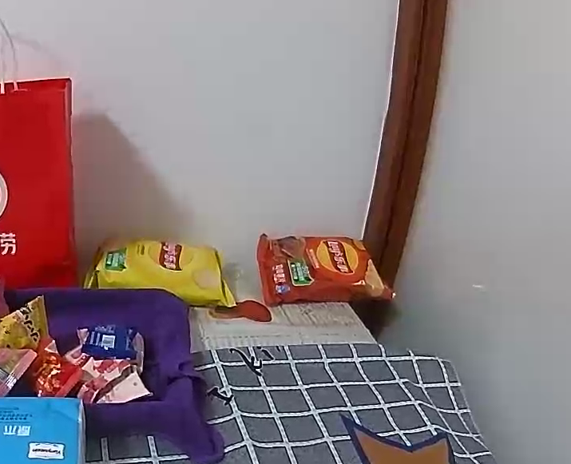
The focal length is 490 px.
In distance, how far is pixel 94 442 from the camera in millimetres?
375

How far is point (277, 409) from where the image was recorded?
18.29 inches

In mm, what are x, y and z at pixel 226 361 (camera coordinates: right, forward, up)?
(-62, 513, -138)

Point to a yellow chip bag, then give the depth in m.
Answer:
(161, 270), 0.613 m

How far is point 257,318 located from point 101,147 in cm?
31.1

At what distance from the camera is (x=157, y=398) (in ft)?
1.388

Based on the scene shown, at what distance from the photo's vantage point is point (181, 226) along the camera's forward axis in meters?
0.712

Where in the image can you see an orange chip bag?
(321,267)

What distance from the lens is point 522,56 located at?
536 mm

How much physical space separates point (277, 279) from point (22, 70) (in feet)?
1.451

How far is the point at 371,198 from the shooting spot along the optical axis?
0.805 meters

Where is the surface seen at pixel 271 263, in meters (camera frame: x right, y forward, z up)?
(-0.020, 0.690, -0.045)

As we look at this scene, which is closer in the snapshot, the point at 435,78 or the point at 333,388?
the point at 333,388

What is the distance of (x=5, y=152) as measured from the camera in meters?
0.473

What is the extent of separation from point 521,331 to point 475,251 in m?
0.130

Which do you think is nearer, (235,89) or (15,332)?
(15,332)

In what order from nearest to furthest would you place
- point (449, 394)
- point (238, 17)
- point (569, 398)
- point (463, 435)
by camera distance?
point (569, 398) → point (463, 435) → point (449, 394) → point (238, 17)

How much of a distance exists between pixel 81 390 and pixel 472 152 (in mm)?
564

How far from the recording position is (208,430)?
402mm
